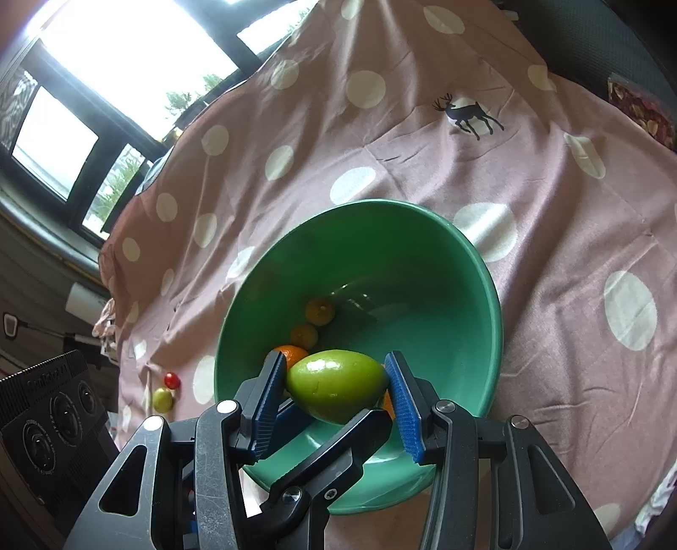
Less than 46 millimeters from the camera: is that where the spot at pixel column 262, row 408 is?
1. Yes
2. No
2
Less than 200 millimeters from the camera: is that where the spot at pixel column 174, row 310 is?
1. No
2. Yes
1
Less than 300 millimeters from the camera: is that where the spot at pixel column 403, row 456 is?
1. No
2. Yes
2
Less than 200 millimeters from the camera: is that where the spot at pixel column 486, row 383 is?
1. No
2. Yes
2
Less than 1800 millimeters from the camera: is that where the spot at pixel column 205, row 89 is?
1. No
2. Yes
2
Less than 200 millimeters from the camera: is that where the spot at pixel column 454, row 102 is?
1. No
2. Yes
1
